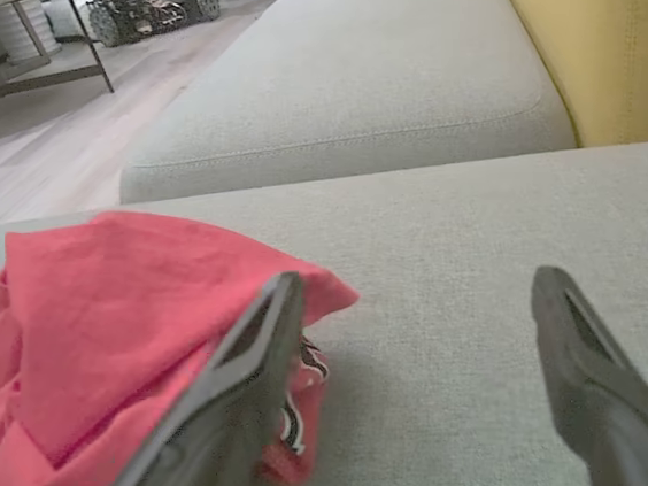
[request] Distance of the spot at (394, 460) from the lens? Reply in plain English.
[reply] About 9.2 inches from the camera.
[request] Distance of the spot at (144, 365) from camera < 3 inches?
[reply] no
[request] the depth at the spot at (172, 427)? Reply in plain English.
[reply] About 3.1 inches.
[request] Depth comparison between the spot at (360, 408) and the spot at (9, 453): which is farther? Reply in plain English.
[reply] The spot at (360, 408) is further away.
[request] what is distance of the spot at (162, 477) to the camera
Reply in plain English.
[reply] About 2.8 inches from the camera.
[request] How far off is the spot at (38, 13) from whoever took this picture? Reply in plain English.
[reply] About 133.3 inches from the camera.
